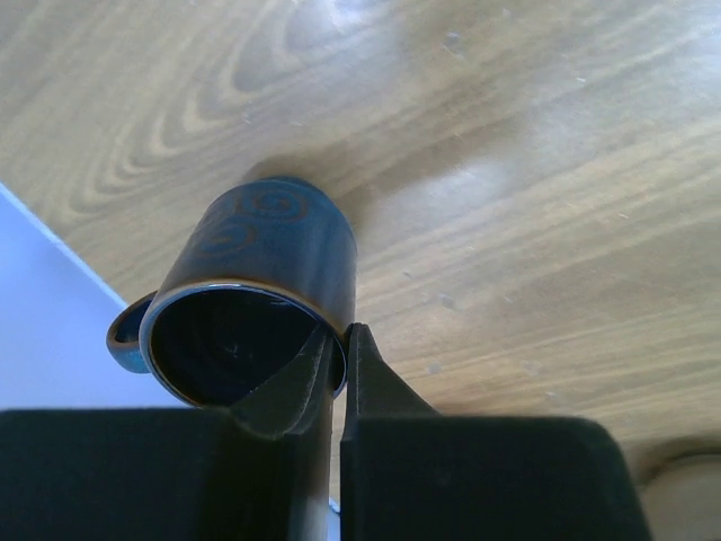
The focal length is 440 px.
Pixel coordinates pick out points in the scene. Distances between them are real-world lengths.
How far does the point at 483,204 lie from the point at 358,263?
6.3 centimetres

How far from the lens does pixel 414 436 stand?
3.3 cm

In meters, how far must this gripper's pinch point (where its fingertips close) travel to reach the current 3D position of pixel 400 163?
0.072

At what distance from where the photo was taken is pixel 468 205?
0.181 m

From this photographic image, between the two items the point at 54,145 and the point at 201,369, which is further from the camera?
the point at 54,145

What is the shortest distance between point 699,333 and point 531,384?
0.080 m

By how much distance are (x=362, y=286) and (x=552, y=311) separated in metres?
0.090

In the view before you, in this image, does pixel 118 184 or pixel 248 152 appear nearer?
pixel 248 152

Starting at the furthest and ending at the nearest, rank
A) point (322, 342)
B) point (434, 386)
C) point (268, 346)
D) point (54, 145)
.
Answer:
point (434, 386), point (54, 145), point (268, 346), point (322, 342)

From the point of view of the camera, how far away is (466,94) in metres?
0.155

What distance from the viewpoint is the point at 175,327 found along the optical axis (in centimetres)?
15.1

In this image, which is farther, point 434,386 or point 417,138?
point 434,386

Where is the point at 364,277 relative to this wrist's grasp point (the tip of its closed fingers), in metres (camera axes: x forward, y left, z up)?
(0.064, -0.007, 0.018)

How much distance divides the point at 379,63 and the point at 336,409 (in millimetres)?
125

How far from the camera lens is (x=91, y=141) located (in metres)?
0.196

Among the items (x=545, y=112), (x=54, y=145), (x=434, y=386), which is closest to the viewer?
(x=545, y=112)

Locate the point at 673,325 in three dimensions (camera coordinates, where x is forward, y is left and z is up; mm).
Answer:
(197, -140, -22)

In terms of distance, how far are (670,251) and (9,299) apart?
329 mm

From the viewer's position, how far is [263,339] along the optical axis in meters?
0.175

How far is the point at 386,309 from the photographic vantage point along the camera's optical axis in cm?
22.3

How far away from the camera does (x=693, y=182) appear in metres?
0.159

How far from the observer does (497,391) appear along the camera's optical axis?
244mm

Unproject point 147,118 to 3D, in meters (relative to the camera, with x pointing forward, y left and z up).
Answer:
(0.184, 0.091, 0.066)

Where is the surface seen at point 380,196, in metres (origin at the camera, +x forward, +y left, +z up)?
(0.186, -0.007, 0.033)

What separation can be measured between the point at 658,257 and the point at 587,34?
3.71 inches

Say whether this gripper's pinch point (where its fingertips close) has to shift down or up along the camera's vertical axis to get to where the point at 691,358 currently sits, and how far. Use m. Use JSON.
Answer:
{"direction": "down", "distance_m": 0.020}

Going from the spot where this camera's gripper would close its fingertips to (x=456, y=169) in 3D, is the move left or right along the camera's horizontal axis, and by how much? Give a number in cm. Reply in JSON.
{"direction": "right", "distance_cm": 4.3}
